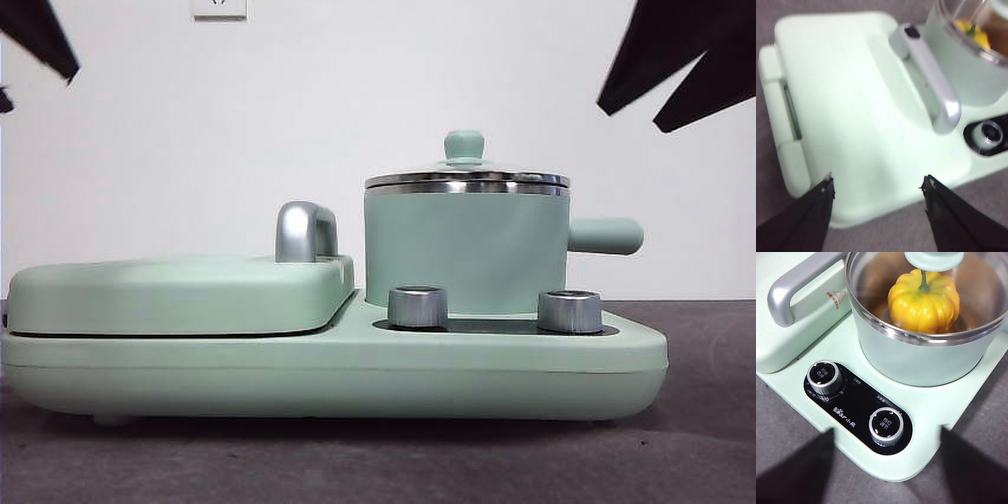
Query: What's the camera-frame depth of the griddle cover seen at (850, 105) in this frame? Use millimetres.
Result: 252 mm.
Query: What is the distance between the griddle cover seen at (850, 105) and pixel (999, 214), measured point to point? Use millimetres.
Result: 262 mm.
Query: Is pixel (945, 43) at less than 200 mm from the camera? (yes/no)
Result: No.
